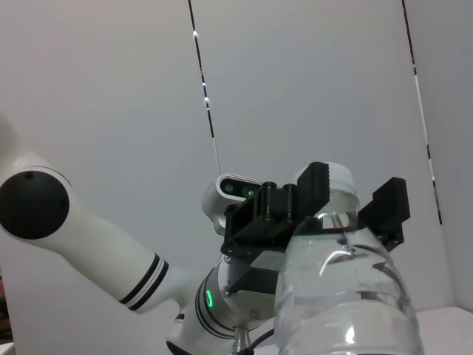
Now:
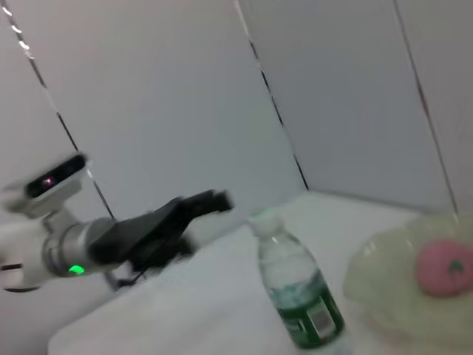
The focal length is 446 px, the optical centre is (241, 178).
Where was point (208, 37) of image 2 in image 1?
[376, 104]
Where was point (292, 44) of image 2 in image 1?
out of view
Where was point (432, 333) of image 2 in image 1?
out of view
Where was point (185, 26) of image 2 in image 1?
[355, 90]
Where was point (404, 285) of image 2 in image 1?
out of view
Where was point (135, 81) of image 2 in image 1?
[292, 133]
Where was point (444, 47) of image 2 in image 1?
out of view
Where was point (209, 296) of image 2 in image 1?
out of view
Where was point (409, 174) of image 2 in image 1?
out of view
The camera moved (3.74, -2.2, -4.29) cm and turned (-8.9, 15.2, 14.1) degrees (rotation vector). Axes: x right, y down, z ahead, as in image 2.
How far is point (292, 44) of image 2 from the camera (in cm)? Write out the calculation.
Match in image 1: out of view, so can't triangulate
Depth ~ 81.7 cm
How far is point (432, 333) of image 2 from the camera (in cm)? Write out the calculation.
Match in image 1: out of view, so can't triangulate
Depth ~ 45.6 cm
